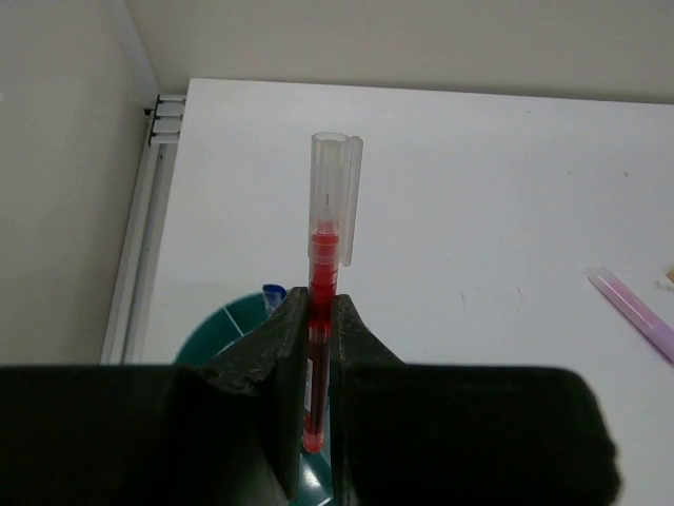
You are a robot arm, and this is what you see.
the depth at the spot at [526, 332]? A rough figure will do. 16in
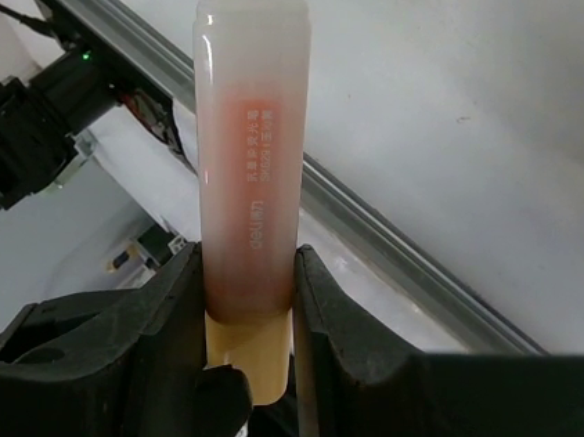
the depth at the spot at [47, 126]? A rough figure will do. 17in
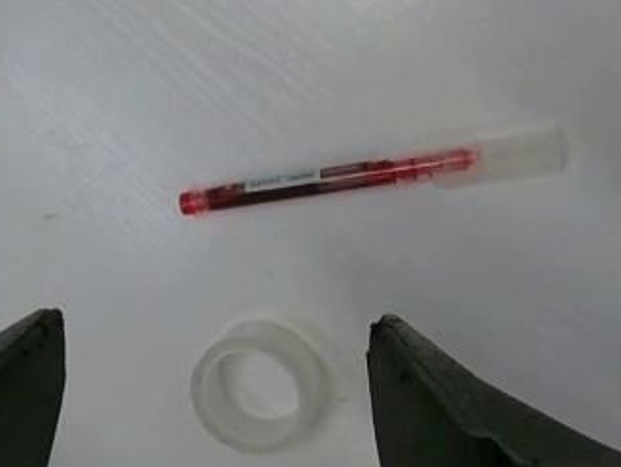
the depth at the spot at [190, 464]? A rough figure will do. 13in
